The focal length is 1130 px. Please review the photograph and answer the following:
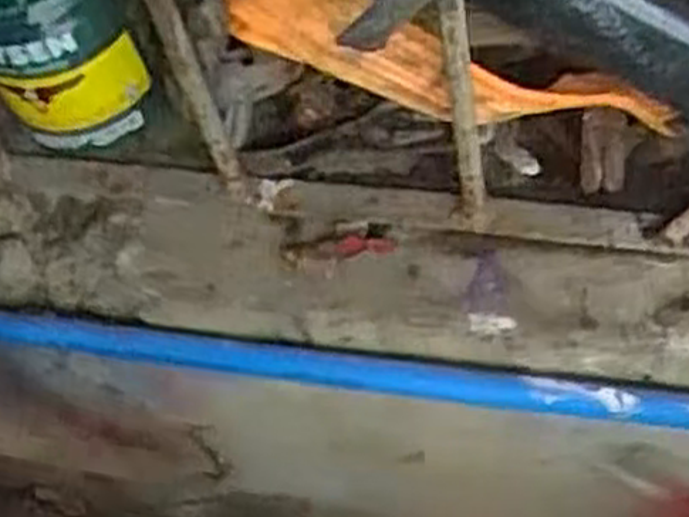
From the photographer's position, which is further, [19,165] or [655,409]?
[19,165]

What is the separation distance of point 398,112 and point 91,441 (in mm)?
433

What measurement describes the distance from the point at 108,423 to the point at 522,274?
0.39 meters

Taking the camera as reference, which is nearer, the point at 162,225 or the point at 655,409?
the point at 655,409

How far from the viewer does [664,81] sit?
599 millimetres

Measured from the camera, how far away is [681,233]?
0.63 metres

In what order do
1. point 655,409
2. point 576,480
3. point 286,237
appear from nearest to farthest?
point 655,409 < point 286,237 < point 576,480

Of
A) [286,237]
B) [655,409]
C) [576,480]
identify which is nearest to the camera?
[655,409]

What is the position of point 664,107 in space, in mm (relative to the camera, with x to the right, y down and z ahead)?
(181, -86, 624)

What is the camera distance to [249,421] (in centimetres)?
82.3

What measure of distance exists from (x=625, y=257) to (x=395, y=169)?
15.0 cm

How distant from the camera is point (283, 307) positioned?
0.68m

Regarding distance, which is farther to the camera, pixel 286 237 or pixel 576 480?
pixel 576 480

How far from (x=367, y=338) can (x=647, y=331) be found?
16.5cm

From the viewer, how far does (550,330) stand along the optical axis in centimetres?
63.3

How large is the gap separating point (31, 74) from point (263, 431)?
306mm

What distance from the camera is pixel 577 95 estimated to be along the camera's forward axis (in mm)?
615

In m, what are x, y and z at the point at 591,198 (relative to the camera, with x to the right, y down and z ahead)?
(0.145, -0.035, 0.650)

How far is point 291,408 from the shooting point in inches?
30.57

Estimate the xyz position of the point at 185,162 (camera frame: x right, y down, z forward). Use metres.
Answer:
(-0.098, -0.060, 0.711)

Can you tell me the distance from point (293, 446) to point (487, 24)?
1.239ft

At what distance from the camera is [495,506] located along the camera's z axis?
0.87m

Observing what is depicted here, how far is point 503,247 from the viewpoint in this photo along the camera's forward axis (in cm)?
66.1
